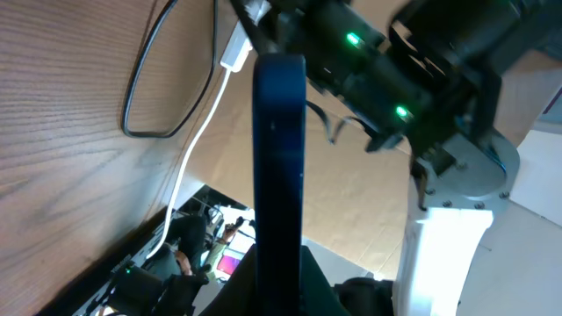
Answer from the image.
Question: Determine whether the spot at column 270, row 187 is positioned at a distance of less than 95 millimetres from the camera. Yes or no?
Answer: Yes

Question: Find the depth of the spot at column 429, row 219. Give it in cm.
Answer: The spot at column 429, row 219 sits about 22.4 centimetres away.

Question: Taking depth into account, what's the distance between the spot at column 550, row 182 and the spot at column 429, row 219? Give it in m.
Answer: ~2.951 metres

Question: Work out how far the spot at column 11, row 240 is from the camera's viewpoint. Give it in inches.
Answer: Approximately 8.5 inches.

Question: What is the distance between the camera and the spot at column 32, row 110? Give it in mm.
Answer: Somewhere near 175 millimetres.

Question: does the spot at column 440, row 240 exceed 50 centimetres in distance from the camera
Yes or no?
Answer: No

